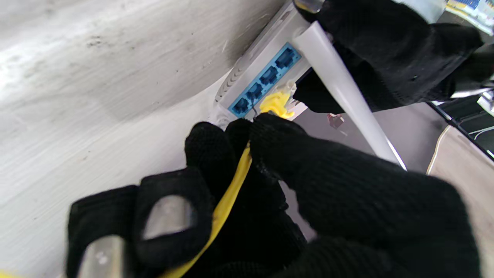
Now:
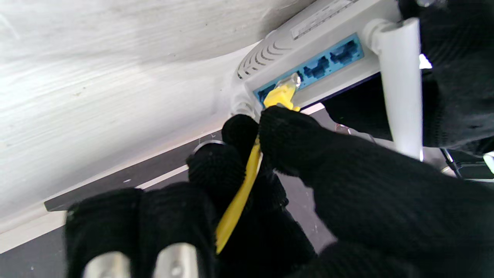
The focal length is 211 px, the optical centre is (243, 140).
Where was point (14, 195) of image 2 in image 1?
[45, 265]
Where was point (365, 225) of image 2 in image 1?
on the gripper
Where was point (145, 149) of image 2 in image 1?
hidden
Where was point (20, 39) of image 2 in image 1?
[33, 130]
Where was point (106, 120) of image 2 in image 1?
[113, 173]
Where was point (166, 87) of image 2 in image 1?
[158, 129]
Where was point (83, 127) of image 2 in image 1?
[95, 185]
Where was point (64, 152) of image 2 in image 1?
hidden
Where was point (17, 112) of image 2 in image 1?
[38, 188]
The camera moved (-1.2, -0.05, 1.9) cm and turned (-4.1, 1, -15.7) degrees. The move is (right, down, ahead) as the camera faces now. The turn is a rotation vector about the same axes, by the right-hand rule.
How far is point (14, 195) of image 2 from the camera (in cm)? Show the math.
Match in image 1: (45, 265)
Lens distortion: too large to triangulate
Estimated depth ≈ 28.1 cm
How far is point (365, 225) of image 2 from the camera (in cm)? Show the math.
Match in image 1: it moves with the camera, so can't triangulate
Estimated depth ≈ 5.5 cm
